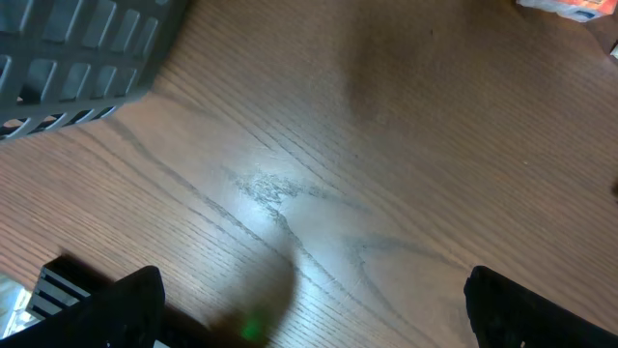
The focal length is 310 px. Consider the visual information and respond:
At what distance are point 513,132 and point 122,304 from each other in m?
0.27

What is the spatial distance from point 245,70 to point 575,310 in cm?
34.5

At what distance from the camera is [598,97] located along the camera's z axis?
22.8 centimetres

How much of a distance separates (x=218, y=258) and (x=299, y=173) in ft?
0.38

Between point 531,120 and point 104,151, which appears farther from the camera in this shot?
point 104,151

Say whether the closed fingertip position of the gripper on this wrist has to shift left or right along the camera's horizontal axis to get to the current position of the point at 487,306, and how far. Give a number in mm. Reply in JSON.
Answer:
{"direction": "right", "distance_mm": 49}

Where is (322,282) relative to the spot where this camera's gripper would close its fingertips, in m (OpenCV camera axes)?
(0.011, 0.066, 0.194)

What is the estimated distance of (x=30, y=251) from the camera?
323 millimetres

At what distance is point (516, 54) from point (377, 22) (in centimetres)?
10.5

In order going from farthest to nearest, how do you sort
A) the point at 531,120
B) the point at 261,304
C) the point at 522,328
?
the point at 261,304 > the point at 531,120 > the point at 522,328

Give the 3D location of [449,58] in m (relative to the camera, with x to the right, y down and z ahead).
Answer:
(0.104, -0.087, 0.234)

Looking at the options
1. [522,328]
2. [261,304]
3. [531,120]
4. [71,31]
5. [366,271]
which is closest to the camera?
[522,328]

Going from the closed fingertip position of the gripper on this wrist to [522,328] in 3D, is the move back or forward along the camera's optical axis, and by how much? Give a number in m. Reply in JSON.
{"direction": "back", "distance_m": 0.025}

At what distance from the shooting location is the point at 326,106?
0.25 meters

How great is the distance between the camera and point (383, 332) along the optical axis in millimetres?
293

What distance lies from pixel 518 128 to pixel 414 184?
88 mm

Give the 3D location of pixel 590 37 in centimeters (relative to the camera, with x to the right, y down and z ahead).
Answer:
(19.8, -9.7, 22.1)

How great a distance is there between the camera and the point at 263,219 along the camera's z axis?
283mm

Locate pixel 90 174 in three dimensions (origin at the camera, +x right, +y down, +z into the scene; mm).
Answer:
(-209, 0, 294)

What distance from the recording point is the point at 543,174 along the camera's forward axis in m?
0.24

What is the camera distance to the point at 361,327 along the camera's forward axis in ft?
0.97

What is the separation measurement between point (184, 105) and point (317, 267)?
0.604ft

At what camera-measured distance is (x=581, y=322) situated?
0.06m

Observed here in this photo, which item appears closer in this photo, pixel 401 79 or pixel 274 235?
pixel 401 79

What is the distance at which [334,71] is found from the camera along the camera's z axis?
0.810 ft

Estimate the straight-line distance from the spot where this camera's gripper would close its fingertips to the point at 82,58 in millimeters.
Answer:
168
